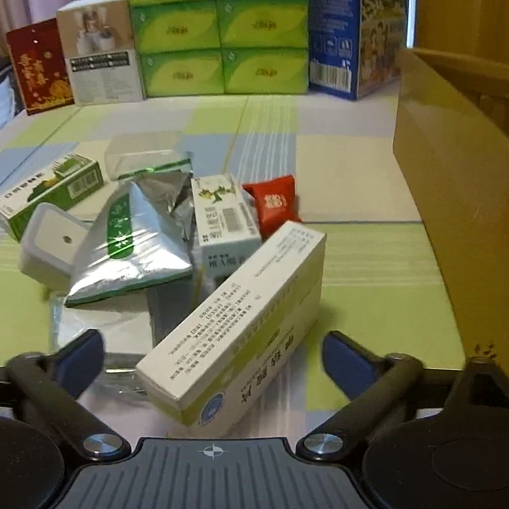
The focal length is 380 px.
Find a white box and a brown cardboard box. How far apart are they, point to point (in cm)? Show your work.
White box: at (226, 226), depth ≈ 25.1 cm
Brown cardboard box: at (508, 165), depth ≈ 15.1 cm
Gap across the image ≈ 15.0 cm
Depth gap = 25.1 − 15.1 = 10.0 cm
Straight-line distance = √(gap across the image² + depth gap²) = √(15.0² + 10.0²) = 18.0 cm
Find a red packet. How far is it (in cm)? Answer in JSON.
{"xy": [276, 199], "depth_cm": 31.1}
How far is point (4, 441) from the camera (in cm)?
5.2
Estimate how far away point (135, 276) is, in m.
0.23
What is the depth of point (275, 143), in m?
0.43
